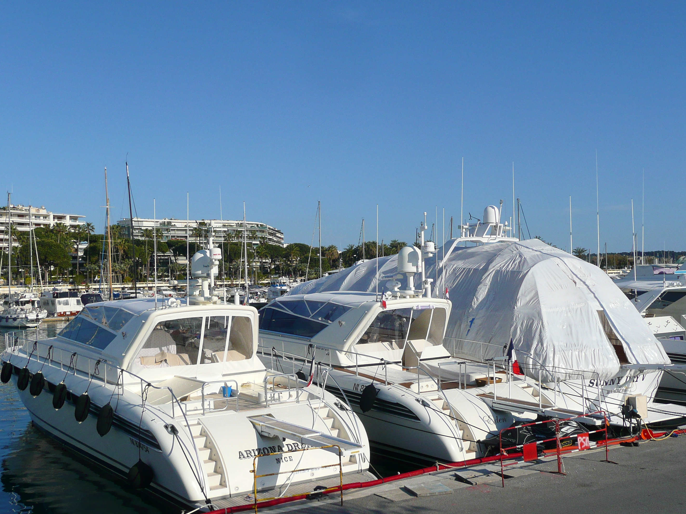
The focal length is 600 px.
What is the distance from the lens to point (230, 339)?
12.4 metres

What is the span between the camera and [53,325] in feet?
155

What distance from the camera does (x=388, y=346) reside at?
1492 cm

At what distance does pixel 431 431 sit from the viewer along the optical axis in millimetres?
10955

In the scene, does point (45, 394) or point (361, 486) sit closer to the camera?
point (361, 486)

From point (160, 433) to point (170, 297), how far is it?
4466mm

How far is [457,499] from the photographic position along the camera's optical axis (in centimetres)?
820

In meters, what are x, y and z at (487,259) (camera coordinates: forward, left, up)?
(18.29, -4.42, -0.07)

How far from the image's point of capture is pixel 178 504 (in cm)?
885

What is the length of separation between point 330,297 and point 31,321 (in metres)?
37.3

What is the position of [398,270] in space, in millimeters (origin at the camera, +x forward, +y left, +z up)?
(15699, -1456, -356)

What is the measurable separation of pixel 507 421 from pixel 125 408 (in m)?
6.96

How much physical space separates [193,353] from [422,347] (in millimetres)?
5945

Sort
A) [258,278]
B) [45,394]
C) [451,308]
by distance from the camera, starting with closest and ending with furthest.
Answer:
[45,394], [451,308], [258,278]

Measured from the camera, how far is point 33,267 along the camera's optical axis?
77849 mm

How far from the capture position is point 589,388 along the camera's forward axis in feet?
47.4

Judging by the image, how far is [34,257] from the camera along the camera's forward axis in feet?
250

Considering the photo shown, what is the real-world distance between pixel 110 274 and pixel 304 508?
27.6 meters

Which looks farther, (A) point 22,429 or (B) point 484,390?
(A) point 22,429

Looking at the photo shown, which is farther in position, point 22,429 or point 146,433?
point 22,429

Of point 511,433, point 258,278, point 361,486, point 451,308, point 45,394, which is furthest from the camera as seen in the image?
point 258,278

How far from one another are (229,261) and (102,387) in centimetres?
5954

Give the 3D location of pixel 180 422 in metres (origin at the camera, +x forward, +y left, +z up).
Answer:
(9.22, 2.49, -2.53)
